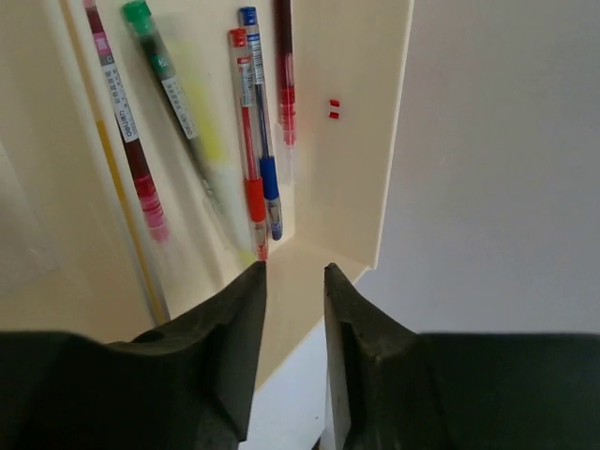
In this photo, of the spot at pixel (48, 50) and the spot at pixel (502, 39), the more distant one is the spot at pixel (502, 39).
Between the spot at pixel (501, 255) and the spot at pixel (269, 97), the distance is 0.202 meters.
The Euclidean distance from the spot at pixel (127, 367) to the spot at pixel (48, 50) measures 0.068 meters.
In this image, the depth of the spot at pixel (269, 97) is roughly 0.223 meters.
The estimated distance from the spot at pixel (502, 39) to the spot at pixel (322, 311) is 0.195 meters.
